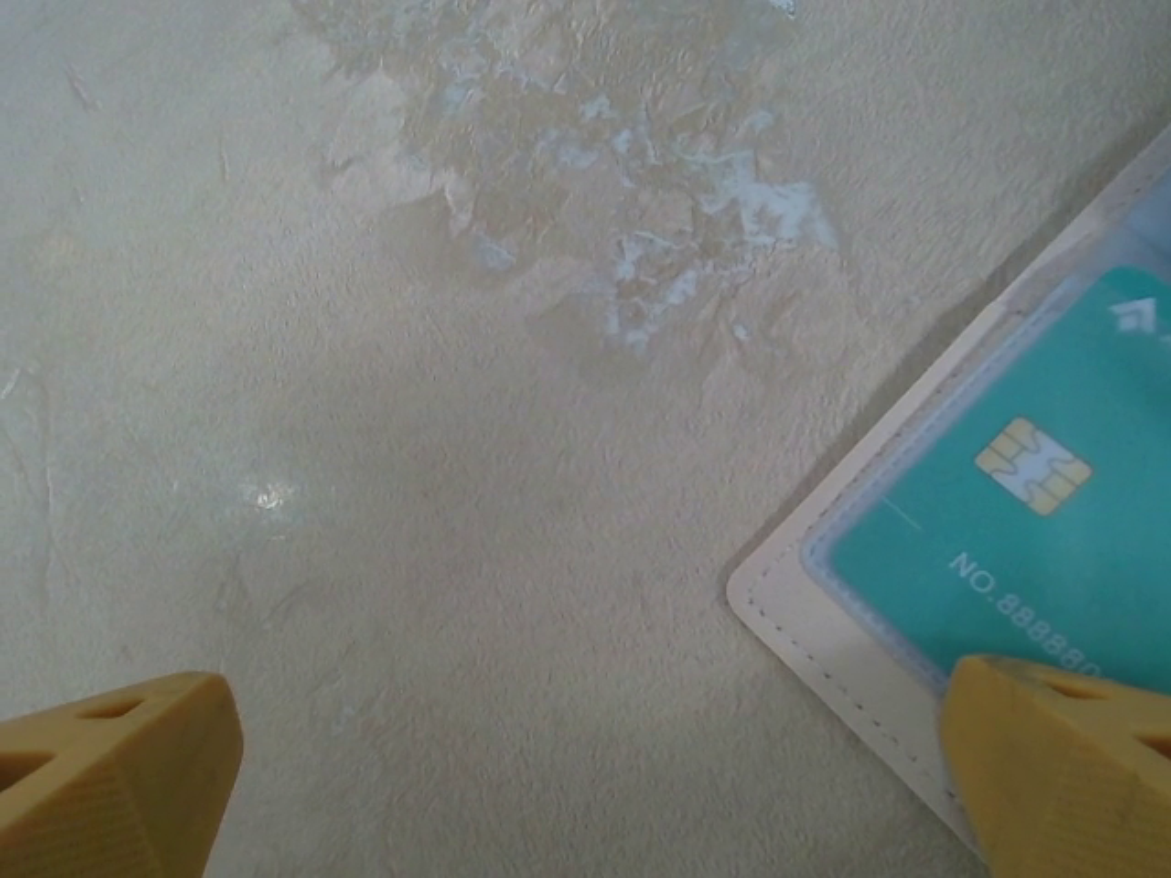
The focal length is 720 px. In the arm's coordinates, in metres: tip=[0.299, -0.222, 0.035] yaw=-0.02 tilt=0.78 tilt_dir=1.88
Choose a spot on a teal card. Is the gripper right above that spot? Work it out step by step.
Teal card: pixel (1025, 496)
Spot straight below the gripper: (622, 685)
Gap right in the picture ≈ 0.058 m
Gap up in the picture ≈ 0.026 m
Picture right, in the arm's axes = (cos(yaw), sin(yaw)) = (cos(-0.02), sin(-0.02)) = (1.000, -0.020)
Picture up, in the arm's axes = (-sin(yaw), cos(yaw)) = (0.020, 1.000)
Move = gap right × picture right + gap up × picture up = 0.058 × (1.000, -0.020) + 0.026 × (0.020, 1.000) = (0.059, 0.025) m
Target = tip + move = (0.299, -0.222) + (0.059, 0.025) = (0.358, -0.197) m
Length of the move = √(0.059² + 0.025²) = 0.064 m
Lined up (within 0.02 m)? 0.064 ≥ 0.02, so no
